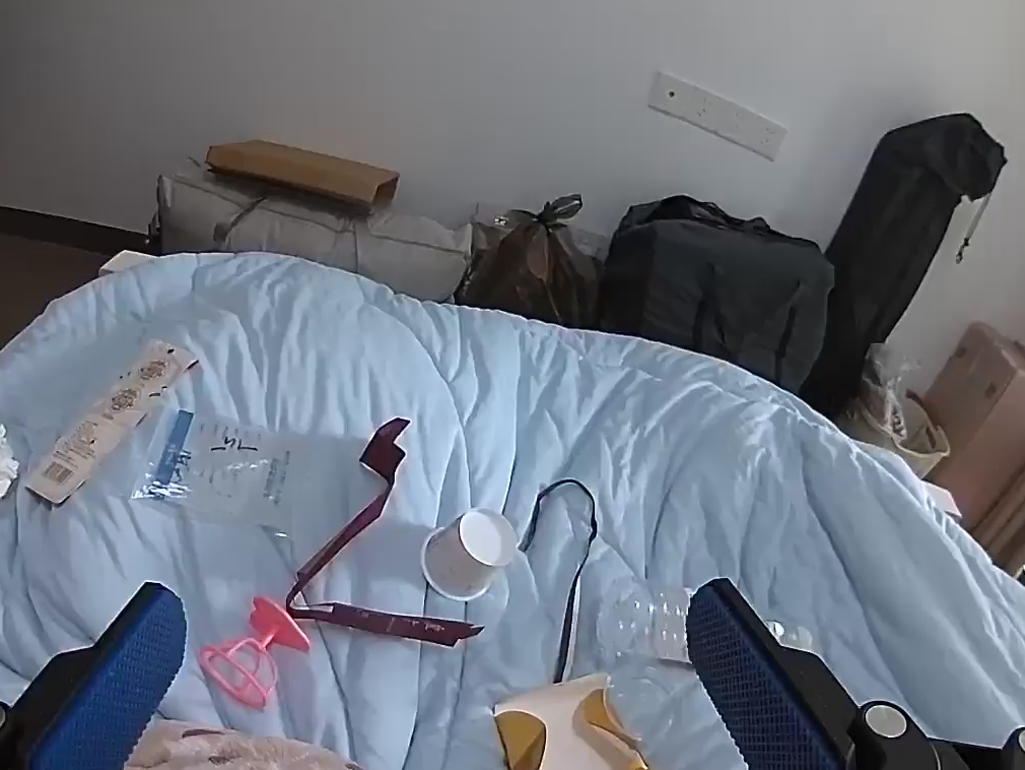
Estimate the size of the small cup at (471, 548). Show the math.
Actual span ~ 8.2 cm
Edge pixels: (432, 588), (503, 517)
Span in pixels = sqrt((503 - 432)**2 + (588 - 517)**2) = 100 px
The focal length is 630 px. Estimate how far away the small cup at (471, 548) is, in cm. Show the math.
Depth = focal length * actual span / span in pixels = 630 * 8.2 / 100 = 51.7 cm
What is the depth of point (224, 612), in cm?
42.5
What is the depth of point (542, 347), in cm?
78.3
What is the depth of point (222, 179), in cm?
121.5
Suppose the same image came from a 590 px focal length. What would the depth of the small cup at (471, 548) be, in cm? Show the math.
Depth = focal length * actual span / span in pixels = 590 * 8.2 / 100 = 48.4 cm
